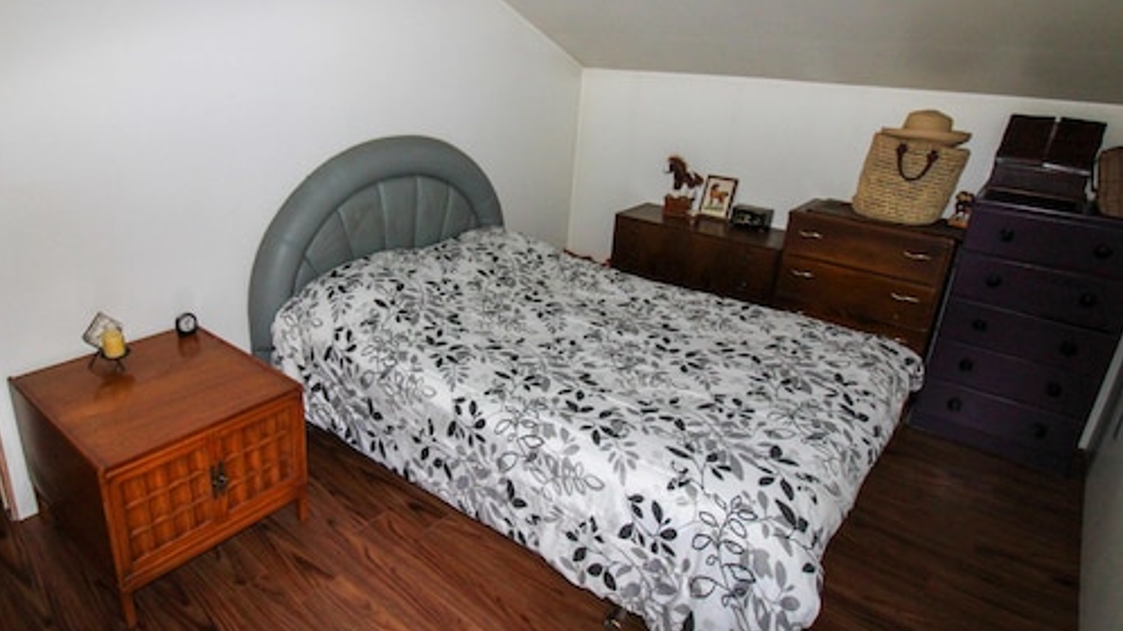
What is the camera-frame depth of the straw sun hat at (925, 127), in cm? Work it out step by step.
Opposite edges: (882, 128), (967, 142)
True size across the view ≈ 35.8 cm
Size in the image = √((967 − 882)² + (142 − 128)²) = 86 px
Focal length ≈ 640 px
Distance = focal length × true size / size in the image = 640 × 35.8 / 86 = 266.4 cm
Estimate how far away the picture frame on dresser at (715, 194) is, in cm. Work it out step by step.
Opposite edges: (722, 175), (711, 218)
True size across the view ≈ 25.2 cm
Size in the image = √((722 − 711)² + (218 − 175)²) = 44 px
Distance = focal length × true size / size in the image = 640 × 25.2 / 44 = 366.5 cm
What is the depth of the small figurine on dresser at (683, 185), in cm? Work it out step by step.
Opposite edges: (678, 155), (674, 217)
True size across the view ≈ 35.6 cm
Size in the image = √((678 − 674)² + (217 − 155)²) = 62 px
Distance = focal length × true size / size in the image = 640 × 35.6 / 62 = 367.5 cm
